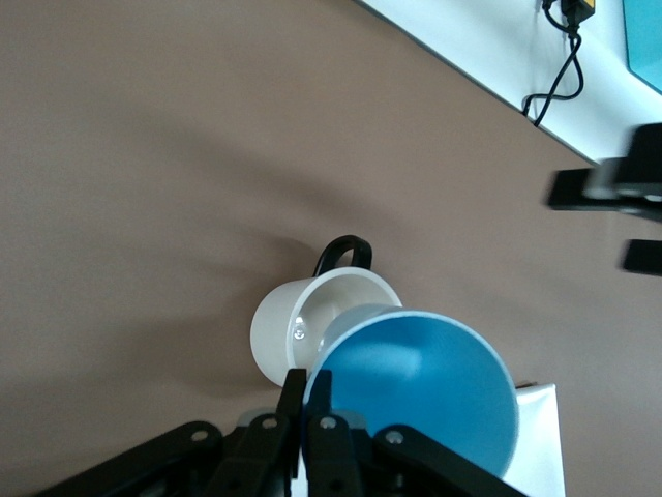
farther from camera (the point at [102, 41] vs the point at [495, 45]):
The point at [495, 45].
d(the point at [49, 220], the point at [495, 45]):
55 centimetres.
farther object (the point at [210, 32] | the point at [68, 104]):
The point at [210, 32].
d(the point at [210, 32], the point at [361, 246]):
22 centimetres.
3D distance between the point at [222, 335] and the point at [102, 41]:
23 centimetres.
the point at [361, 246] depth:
30 centimetres.
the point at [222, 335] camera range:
30 centimetres.
